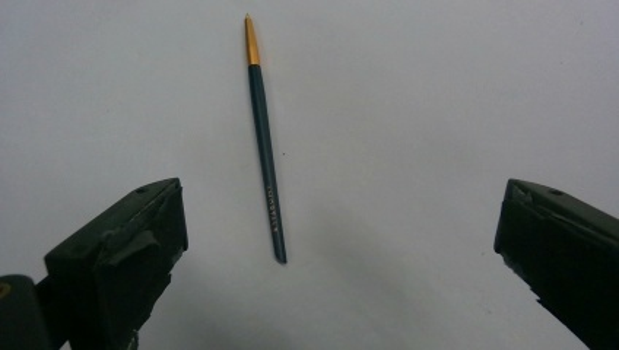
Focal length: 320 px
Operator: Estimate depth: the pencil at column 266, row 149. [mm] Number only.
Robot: 169
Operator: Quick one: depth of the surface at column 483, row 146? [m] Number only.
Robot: 0.18
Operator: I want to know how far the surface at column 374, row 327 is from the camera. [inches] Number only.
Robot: 6
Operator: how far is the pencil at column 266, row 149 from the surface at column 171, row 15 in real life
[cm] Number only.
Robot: 11
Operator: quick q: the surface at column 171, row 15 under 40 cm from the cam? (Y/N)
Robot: Y.
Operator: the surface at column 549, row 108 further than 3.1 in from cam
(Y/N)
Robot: Y.
